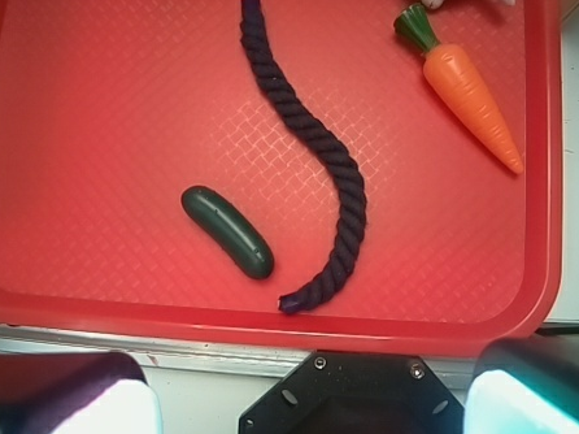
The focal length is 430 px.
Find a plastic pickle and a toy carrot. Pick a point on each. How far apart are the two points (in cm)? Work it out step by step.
Plastic pickle: pixel (229, 233), depth: about 27.2 cm
Toy carrot: pixel (469, 103), depth: about 27.3 cm
Difference in the image plane: about 17.5 cm
Depth difference = 27.3 - 27.2 = 0.1 cm
Distance = sqrt(difference in the image plane^2 + depth difference^2) = sqrt(17.5^2 + 0.1^2) = 17.5 cm
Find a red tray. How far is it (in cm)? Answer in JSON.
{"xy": [99, 308], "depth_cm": 28.1}
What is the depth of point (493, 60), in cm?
29.5
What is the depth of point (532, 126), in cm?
28.6
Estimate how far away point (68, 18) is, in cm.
30.6
